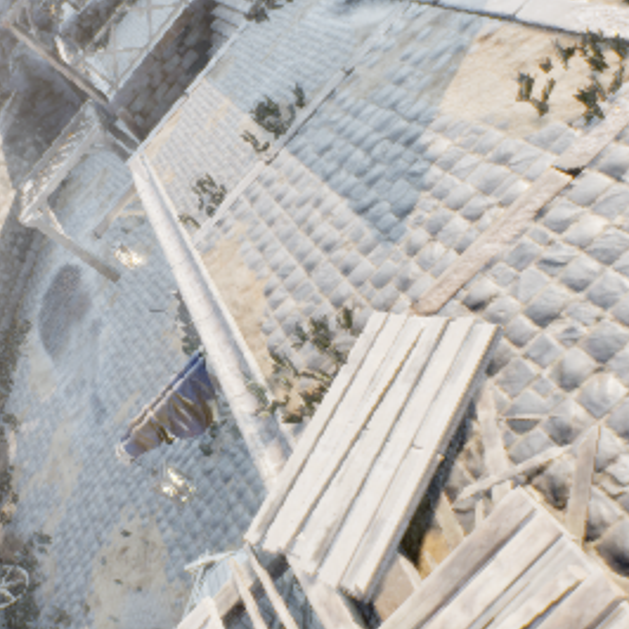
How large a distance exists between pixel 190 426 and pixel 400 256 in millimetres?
3392

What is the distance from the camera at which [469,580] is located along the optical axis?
4336 millimetres

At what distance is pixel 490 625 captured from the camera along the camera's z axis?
412 centimetres

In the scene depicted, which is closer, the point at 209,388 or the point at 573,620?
the point at 573,620

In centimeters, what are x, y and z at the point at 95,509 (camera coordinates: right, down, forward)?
(-424, 373, 1420)

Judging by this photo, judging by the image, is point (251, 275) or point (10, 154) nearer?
point (251, 275)

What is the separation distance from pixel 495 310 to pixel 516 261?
0.41 m

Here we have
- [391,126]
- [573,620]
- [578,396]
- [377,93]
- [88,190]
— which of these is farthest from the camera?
[88,190]

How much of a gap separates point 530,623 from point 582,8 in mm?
4974

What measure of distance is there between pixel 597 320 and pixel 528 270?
2.32 feet

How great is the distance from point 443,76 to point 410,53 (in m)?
0.90

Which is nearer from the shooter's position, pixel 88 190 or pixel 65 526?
pixel 65 526

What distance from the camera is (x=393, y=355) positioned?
5.88m

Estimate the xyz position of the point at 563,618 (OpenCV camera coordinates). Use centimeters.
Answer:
(109, 139, 389)

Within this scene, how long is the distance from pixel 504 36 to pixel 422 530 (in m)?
4.69

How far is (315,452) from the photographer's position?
573cm

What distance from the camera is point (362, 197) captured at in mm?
7495

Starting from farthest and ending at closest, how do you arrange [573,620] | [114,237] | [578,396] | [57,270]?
1. [57,270]
2. [114,237]
3. [578,396]
4. [573,620]

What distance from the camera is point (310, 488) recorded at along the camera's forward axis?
5530 millimetres

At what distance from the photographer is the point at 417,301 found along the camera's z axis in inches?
242

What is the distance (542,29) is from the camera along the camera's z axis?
7020 mm

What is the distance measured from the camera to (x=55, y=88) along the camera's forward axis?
96.5 ft

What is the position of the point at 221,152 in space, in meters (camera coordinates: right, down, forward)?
(-1.38, -2.34, 10.69)
